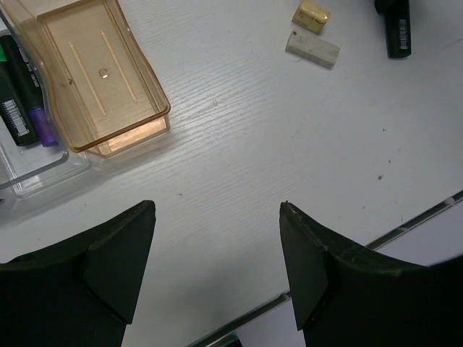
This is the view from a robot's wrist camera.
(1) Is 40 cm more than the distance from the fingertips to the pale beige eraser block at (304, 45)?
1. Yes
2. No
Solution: 1
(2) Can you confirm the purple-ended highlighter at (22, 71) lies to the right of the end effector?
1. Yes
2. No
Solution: 2
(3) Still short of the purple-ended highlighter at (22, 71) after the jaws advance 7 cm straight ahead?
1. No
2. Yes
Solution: 2
